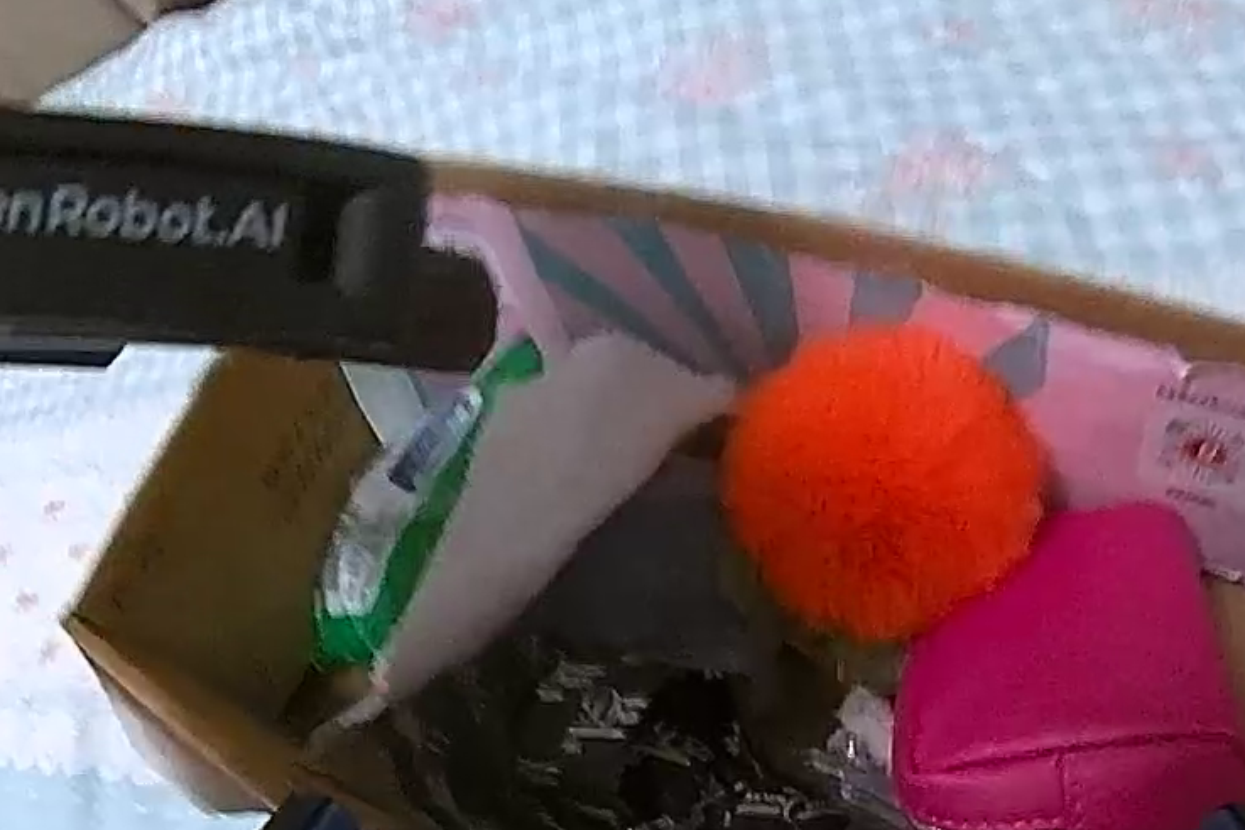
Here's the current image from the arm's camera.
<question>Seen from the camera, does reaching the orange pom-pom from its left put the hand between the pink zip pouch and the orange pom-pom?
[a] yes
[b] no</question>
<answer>b</answer>
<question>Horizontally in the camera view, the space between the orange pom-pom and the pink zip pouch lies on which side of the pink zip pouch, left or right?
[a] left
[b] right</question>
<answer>a</answer>
